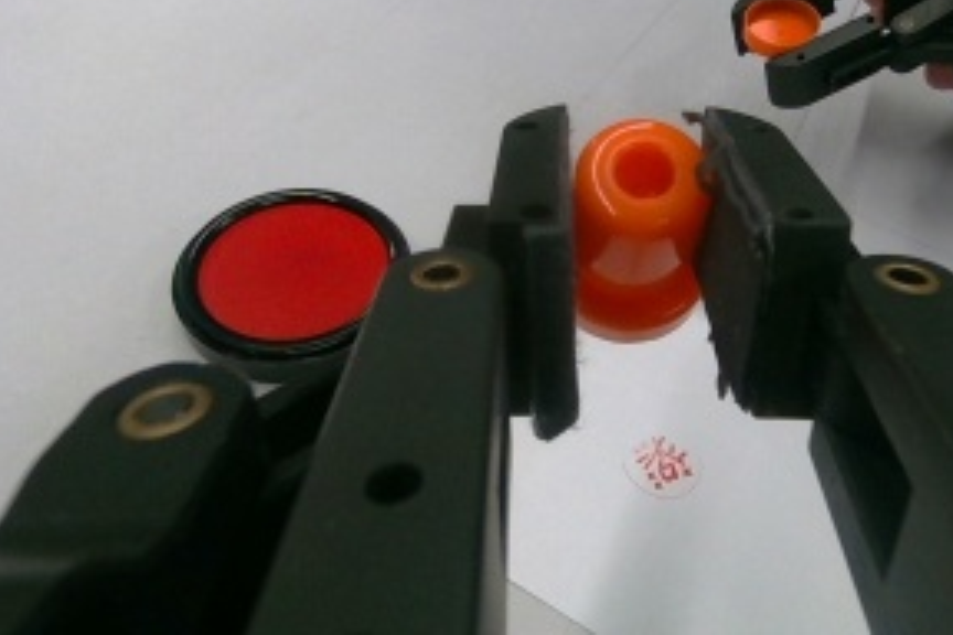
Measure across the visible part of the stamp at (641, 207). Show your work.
Actual span: about 3.2 cm
Edge pixels: (641, 120), (641, 338)
Apparent span = 338 - 120 = 218 px
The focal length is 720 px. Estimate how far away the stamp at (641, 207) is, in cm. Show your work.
Distance from the camera = focal length * actual span / apparent span = 720 * 3.2 / 218 = 10.6 cm
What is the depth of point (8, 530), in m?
0.04
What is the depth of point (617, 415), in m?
0.21
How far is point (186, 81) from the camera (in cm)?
29.0
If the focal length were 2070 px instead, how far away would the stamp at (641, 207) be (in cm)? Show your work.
Distance from the camera = focal length * actual span / apparent span = 2070 * 3.2 / 218 = 30.4 cm
